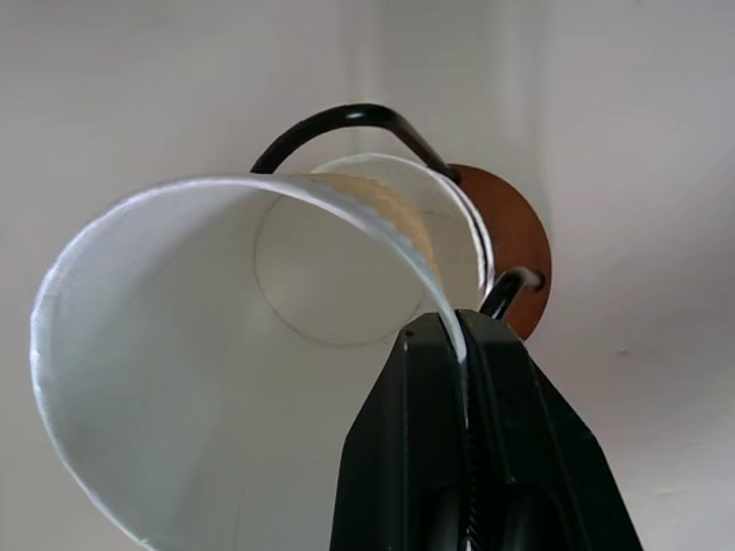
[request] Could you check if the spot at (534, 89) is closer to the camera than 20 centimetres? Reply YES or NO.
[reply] NO
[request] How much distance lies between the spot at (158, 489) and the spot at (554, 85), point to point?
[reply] approx. 24.2 centimetres
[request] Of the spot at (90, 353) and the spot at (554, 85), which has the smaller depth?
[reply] the spot at (90, 353)
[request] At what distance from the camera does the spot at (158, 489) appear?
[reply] approx. 10.2 centimetres
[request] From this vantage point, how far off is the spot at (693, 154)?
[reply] approx. 23.8 centimetres
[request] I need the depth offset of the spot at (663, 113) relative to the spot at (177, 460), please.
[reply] approx. 13.1 centimetres
